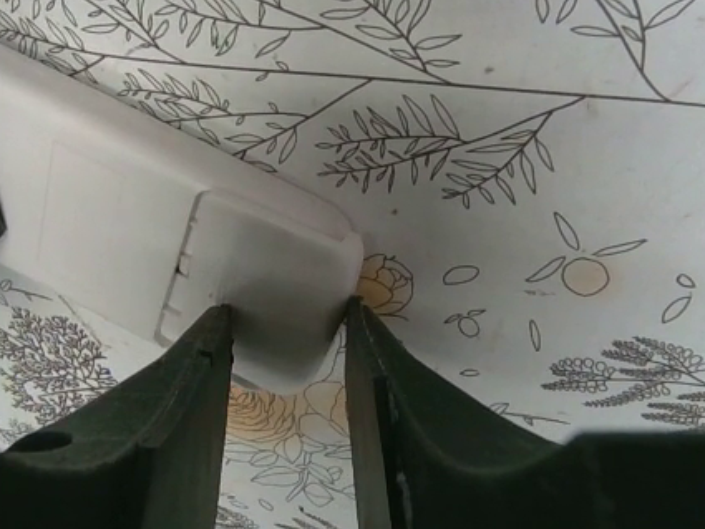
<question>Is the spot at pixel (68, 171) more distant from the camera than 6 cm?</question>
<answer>yes</answer>
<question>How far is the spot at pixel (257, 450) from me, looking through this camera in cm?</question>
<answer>19.6 cm</answer>
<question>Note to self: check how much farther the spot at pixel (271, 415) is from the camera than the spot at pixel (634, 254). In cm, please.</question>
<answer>5.1 cm</answer>
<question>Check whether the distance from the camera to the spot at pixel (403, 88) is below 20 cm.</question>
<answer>yes</answer>
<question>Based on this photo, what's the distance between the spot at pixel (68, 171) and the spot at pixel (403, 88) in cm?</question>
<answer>7.4 cm</answer>
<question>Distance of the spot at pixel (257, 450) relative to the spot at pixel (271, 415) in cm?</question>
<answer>1.6 cm</answer>
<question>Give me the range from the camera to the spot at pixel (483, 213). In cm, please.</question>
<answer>13.9 cm</answer>
